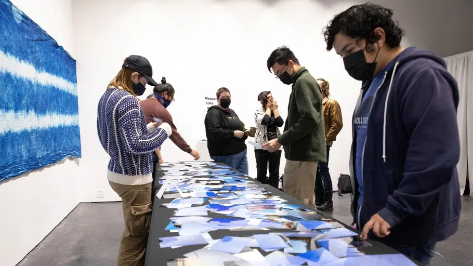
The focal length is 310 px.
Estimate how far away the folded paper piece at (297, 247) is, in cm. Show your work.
Opposite edges: (283, 249), (307, 249)
True span ≈ 6.3 cm
Span in the image = 307 - 283 = 24 px
Depth = focal length × true span / span in the image = 310 × 6.3 / 24 = 81.4 cm
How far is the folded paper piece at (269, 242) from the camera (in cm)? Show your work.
Opposite edges: (253, 235), (289, 246)
True span ≈ 10.1 cm
Span in the image = √((289 - 253)² + (246 - 235)²) = 38 px
Depth = focal length × true span / span in the image = 310 × 10.1 / 38 = 82.4 cm
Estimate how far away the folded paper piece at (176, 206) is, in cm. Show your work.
Opposite edges: (161, 205), (191, 205)
True span ≈ 11.8 cm
Span in the image = 191 - 161 = 30 px
Depth = focal length × true span / span in the image = 310 × 11.8 / 30 = 121.9 cm
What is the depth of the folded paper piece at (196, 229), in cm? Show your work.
Opposite edges: (178, 233), (214, 229)
True span ≈ 11.0 cm
Span in the image = √((214 - 178)² + (233 - 229)²) = 36 px
Depth = focal length × true span / span in the image = 310 × 11.0 / 36 = 94.7 cm
